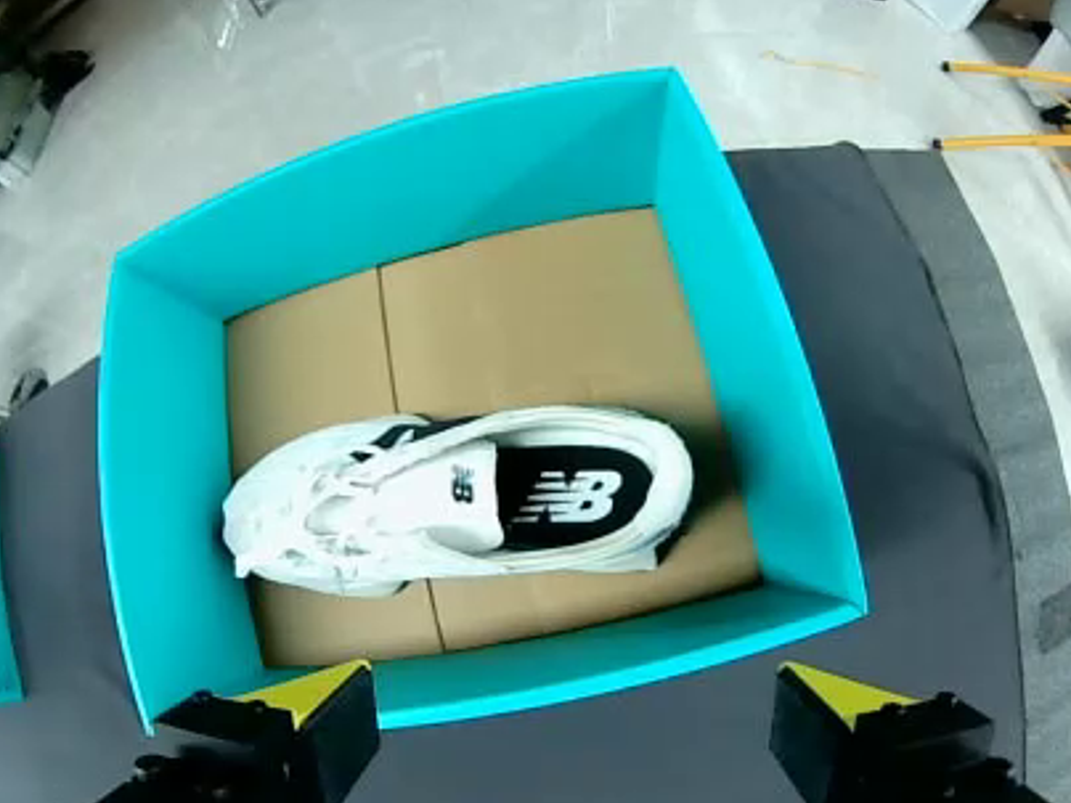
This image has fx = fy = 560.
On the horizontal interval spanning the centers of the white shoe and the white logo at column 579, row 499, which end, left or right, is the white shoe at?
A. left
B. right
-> A.
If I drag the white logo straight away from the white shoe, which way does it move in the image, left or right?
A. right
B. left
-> A.
